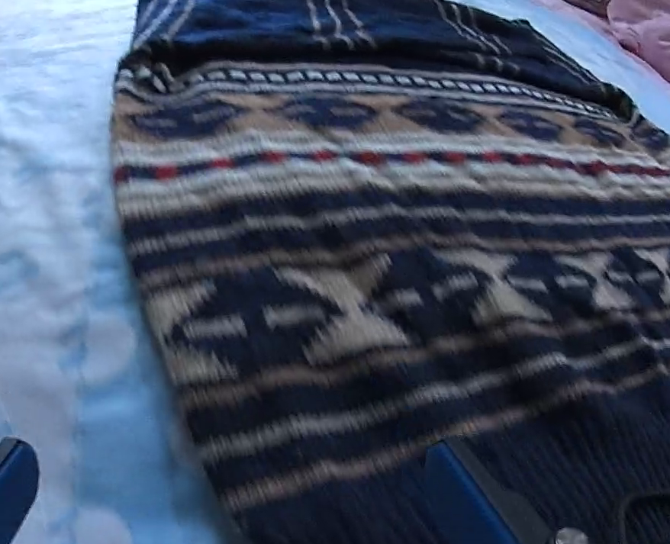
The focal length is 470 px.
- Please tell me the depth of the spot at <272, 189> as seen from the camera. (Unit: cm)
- I'd estimate 20.2 cm.
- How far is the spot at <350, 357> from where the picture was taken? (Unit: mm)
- Depth: 159 mm.
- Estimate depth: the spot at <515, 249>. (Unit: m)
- It's about 0.215 m away.
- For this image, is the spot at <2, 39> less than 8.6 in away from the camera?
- nope
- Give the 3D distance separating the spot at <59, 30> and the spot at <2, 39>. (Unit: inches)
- Roughly 2.6 in in a straight line.
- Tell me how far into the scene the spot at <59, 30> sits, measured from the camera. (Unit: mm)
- Maybe 361 mm.
